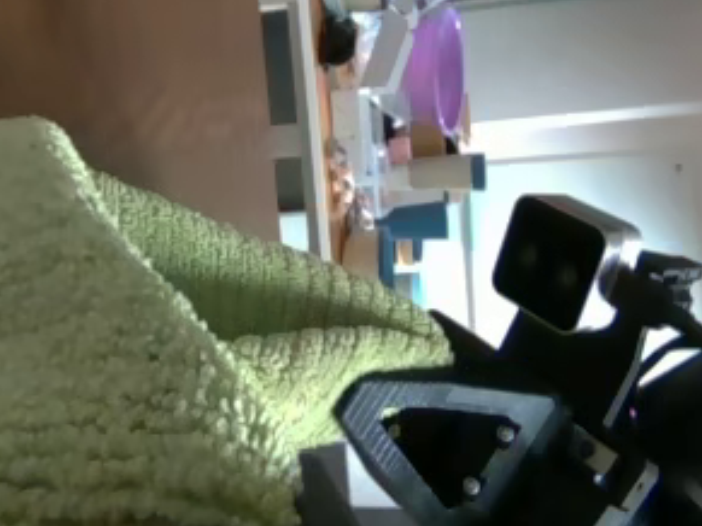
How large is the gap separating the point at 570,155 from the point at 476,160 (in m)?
1.678

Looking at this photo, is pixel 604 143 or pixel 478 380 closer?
pixel 478 380

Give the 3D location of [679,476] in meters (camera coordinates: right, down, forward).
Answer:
(0.128, 0.084, 0.329)

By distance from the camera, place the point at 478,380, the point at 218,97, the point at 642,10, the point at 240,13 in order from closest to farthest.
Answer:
the point at 478,380 < the point at 218,97 < the point at 240,13 < the point at 642,10

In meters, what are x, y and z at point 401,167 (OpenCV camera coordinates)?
(0.114, -0.226, 1.870)

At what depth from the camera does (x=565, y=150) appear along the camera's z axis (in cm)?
341.4

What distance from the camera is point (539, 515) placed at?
0.278 meters

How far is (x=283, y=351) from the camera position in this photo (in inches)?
8.80

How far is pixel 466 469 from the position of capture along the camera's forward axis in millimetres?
272

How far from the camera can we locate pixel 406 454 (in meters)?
0.281

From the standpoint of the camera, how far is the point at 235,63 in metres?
0.821

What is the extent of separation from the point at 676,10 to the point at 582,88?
44.7 cm

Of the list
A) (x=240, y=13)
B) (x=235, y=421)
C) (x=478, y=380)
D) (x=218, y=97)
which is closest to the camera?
(x=235, y=421)

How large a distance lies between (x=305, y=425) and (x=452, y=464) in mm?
66

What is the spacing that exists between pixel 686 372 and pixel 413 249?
59.37 inches

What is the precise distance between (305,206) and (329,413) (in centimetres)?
104.7

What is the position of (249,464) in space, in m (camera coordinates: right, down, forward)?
(-0.010, 0.020, 0.079)

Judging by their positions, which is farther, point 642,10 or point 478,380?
point 642,10

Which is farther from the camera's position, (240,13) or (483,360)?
(240,13)

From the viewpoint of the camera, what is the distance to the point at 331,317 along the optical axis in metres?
0.243

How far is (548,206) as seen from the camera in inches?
11.40

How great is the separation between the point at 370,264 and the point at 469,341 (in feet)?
3.517

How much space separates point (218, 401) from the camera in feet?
0.274
